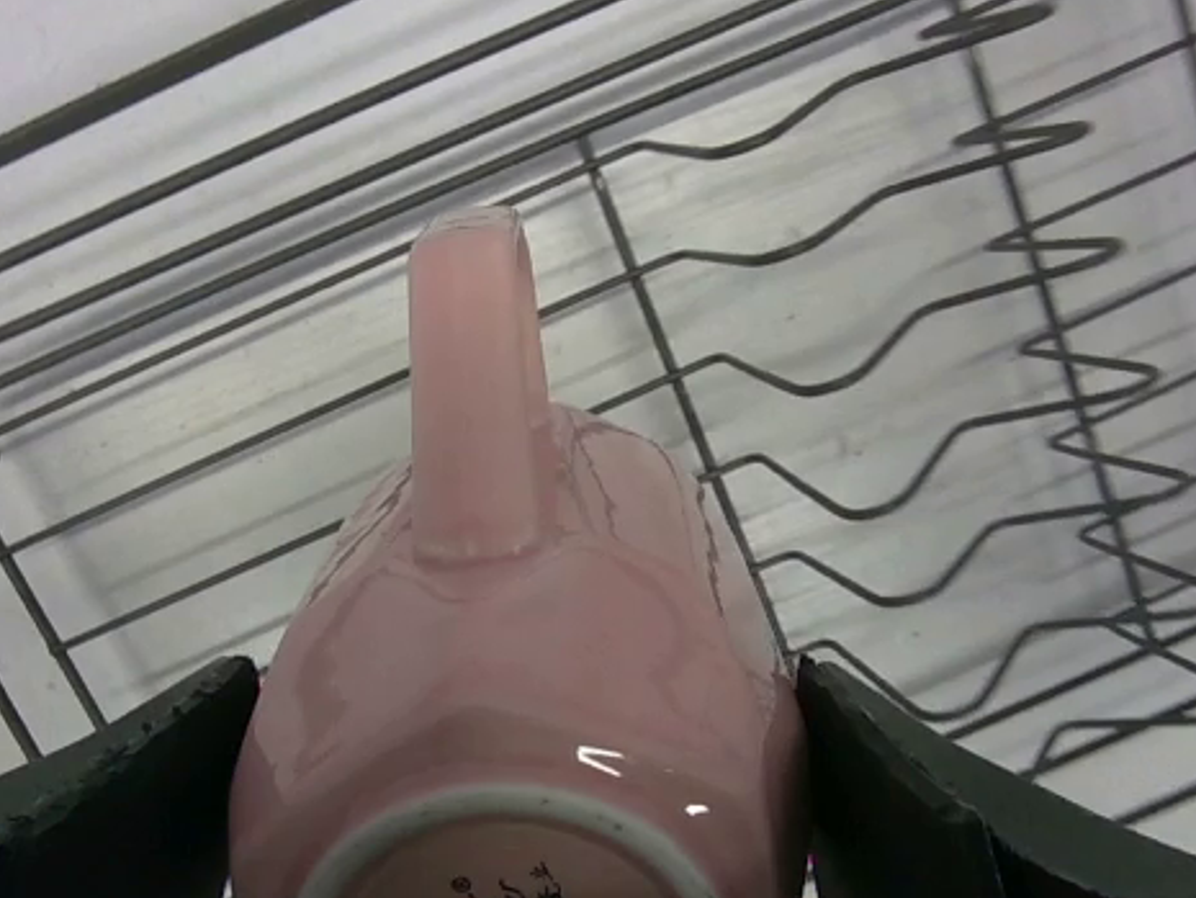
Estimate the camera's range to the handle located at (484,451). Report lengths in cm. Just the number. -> 13.3
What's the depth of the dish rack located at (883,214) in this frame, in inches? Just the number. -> 12.0
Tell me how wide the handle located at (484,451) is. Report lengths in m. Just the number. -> 0.019
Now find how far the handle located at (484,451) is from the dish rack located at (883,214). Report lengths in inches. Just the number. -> 8.7
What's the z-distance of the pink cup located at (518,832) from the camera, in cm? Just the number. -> 10.7
